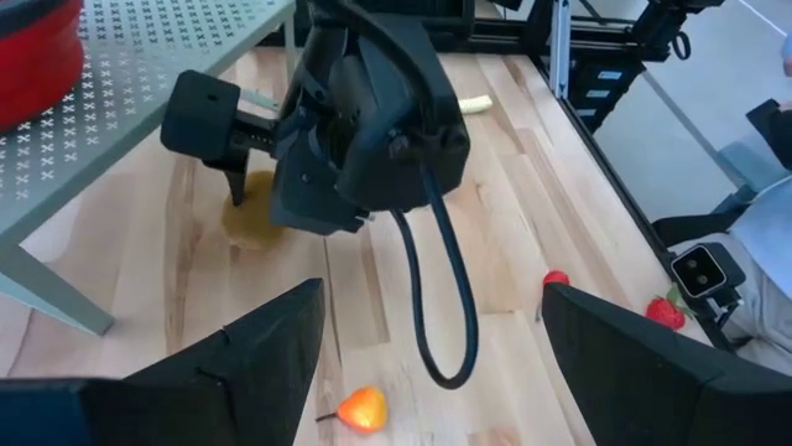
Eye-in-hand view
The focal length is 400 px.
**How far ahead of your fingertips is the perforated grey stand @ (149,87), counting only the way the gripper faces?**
19.2 cm

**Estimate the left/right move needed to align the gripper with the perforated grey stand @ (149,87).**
Left: 18.3 cm

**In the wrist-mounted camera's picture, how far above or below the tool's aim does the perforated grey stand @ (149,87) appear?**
Up: 5.2 cm

